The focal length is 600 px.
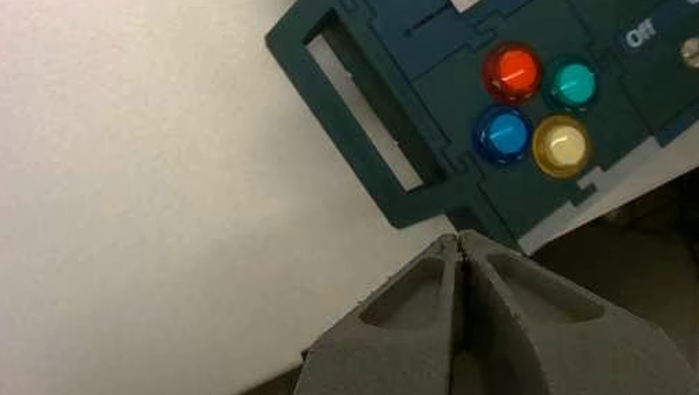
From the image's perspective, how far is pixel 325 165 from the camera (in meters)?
0.383

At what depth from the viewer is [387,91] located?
303 millimetres

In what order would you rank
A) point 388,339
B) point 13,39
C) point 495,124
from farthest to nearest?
point 13,39 → point 495,124 → point 388,339

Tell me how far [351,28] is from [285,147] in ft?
0.358

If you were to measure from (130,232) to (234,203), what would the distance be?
62mm

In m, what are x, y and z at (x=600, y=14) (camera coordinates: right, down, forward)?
(0.136, -0.099, 0.306)

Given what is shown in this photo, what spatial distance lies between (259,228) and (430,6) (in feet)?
0.567

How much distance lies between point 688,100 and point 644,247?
1.628 feet

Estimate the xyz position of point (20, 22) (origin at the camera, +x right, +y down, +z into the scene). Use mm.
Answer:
(-190, -102, 362)

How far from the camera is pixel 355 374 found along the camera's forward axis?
7.6cm

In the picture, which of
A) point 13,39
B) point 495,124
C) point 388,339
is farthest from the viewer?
point 13,39

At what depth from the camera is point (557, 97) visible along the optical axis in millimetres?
300

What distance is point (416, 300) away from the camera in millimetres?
99

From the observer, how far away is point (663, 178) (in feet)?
1.325

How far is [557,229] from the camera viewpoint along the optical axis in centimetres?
30.9

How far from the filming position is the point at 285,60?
29.2 centimetres

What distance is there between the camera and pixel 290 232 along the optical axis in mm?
383

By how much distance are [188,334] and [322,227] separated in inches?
4.02

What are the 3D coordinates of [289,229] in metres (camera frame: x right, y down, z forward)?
(-0.036, 0.020, 0.383)

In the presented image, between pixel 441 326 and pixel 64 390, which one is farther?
pixel 64 390

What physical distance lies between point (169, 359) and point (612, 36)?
0.319 m

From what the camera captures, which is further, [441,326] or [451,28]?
[451,28]

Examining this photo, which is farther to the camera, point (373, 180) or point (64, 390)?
point (64, 390)
